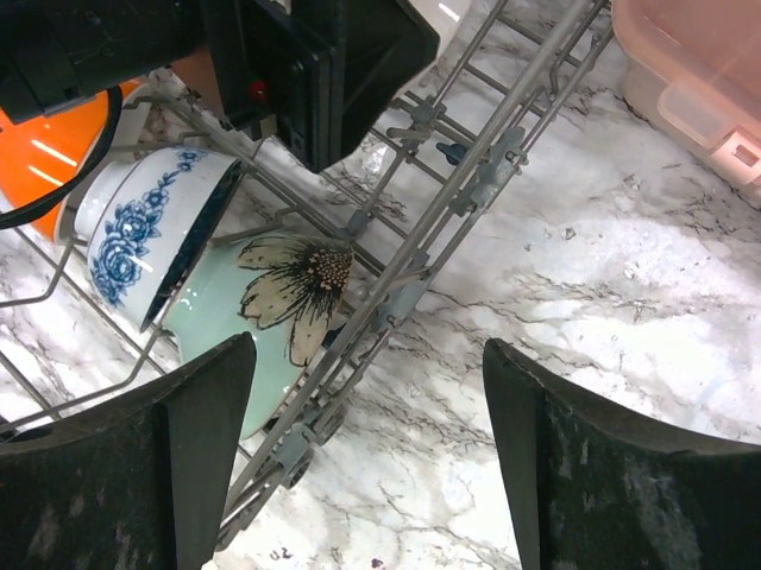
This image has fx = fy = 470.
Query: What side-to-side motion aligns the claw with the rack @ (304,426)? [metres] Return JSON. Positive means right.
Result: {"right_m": -0.039}
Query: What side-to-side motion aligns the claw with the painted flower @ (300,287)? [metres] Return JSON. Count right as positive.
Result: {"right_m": -0.032}
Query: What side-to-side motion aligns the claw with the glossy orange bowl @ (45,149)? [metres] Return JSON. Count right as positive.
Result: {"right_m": -0.176}
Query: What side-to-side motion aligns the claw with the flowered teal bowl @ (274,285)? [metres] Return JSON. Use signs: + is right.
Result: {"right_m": -0.044}
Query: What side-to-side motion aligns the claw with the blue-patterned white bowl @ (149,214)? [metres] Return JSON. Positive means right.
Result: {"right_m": -0.109}
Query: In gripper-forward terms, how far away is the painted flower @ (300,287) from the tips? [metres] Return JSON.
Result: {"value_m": 0.056}
